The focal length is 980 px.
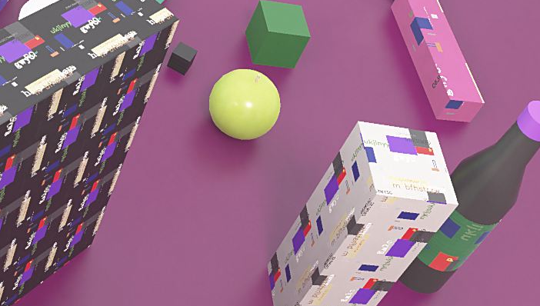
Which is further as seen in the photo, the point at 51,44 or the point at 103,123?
the point at 103,123

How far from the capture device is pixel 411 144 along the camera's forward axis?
76.8cm

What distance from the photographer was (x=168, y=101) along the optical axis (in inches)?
39.35

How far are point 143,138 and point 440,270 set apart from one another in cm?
31.0

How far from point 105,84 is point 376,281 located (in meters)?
0.304

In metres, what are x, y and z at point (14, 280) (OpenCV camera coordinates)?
(-0.196, 0.098, 0.751)

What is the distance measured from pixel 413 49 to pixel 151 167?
1.331ft

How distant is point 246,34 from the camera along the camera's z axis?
1107 millimetres

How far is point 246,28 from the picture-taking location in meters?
1.109

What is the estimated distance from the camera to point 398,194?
727mm

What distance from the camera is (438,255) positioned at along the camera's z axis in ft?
2.991

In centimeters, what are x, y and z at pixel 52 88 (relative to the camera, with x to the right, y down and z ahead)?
(-12.9, -3.8, 58.2)

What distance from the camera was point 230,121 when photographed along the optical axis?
95.9cm

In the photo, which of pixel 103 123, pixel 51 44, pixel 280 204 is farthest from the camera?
pixel 280 204

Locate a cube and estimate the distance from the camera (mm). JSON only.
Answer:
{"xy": [277, 34], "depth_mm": 1054}

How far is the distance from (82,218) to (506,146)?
1.172 feet

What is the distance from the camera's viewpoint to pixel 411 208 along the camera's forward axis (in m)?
0.740

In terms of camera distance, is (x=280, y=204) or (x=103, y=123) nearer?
(x=103, y=123)

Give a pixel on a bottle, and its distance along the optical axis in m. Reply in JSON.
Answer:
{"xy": [481, 197], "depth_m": 0.854}

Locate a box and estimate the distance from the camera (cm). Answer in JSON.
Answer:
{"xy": [436, 55], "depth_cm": 115.2}
